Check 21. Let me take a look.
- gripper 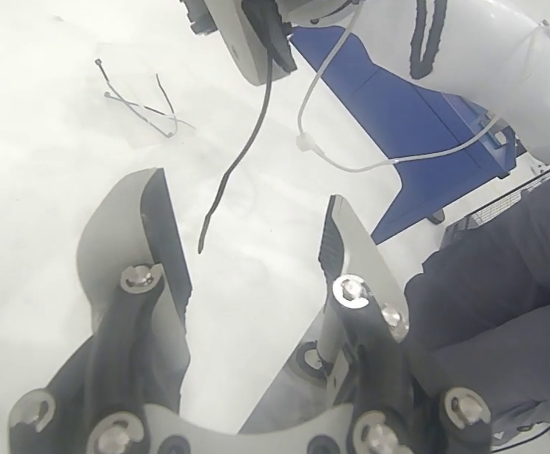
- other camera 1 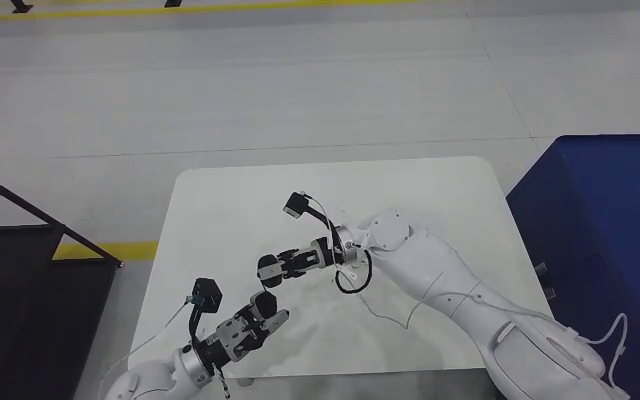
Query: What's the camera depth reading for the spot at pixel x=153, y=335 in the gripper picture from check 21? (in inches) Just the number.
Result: 3.1
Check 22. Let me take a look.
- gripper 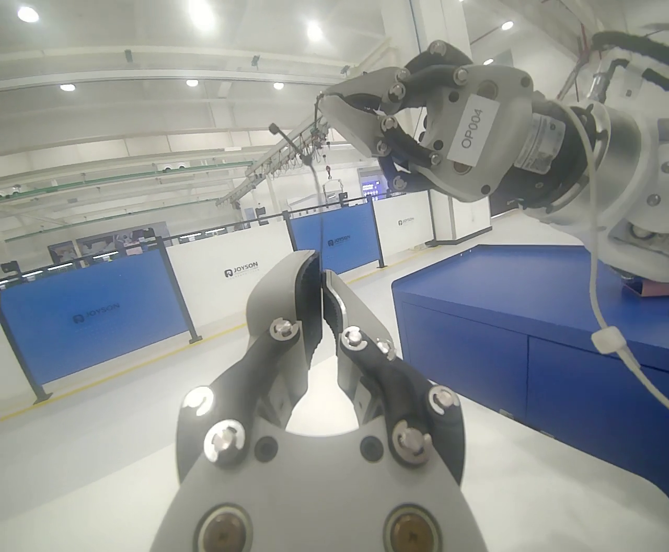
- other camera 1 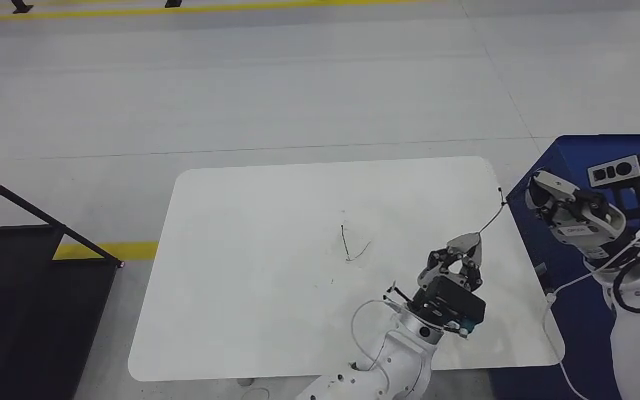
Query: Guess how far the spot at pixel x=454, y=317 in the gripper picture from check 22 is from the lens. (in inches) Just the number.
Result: 19.8
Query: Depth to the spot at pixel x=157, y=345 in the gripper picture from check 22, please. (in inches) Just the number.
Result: 108.1
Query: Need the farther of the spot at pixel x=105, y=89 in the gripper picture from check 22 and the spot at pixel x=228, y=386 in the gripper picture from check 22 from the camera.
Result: spot at pixel x=105, y=89 in the gripper picture from check 22
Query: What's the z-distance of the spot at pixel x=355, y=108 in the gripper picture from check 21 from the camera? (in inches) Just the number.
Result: 29.6
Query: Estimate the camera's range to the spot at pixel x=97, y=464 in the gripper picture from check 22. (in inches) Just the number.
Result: 50.1
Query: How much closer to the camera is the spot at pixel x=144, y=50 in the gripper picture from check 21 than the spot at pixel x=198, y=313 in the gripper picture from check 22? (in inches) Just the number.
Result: 93.6
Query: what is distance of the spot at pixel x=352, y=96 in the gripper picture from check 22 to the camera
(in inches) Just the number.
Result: 5.9
